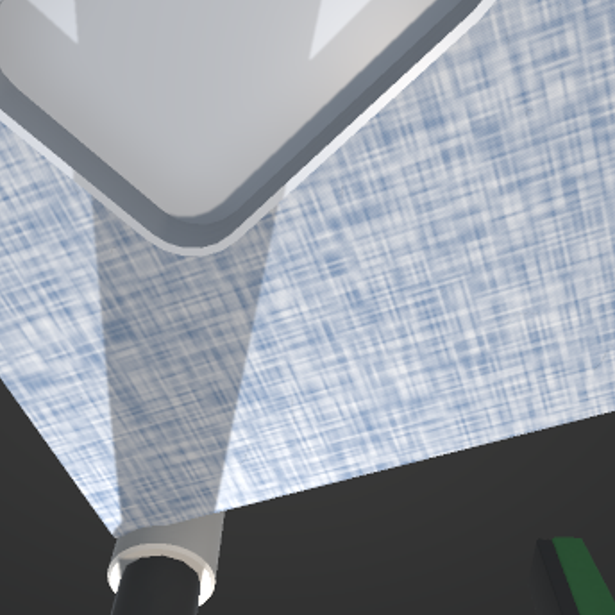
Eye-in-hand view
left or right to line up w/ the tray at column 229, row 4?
left
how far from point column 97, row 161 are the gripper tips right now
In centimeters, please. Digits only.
33.9
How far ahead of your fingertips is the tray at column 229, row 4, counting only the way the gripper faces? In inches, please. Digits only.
12.5
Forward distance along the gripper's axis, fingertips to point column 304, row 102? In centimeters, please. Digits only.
32.0
